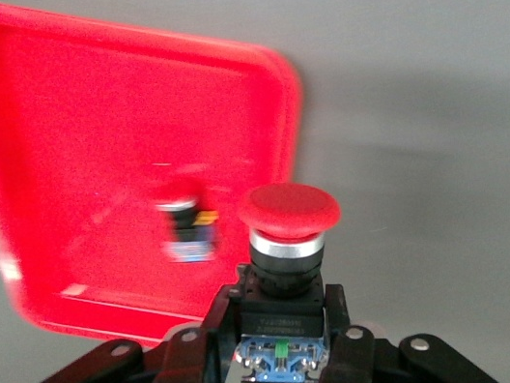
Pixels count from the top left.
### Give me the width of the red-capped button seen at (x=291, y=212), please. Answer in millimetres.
38 mm

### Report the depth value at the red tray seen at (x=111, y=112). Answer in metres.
0.316 m

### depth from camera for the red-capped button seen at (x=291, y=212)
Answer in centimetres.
14.0 cm

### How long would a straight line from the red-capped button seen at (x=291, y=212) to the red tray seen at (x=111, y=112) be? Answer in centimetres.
24.8 cm

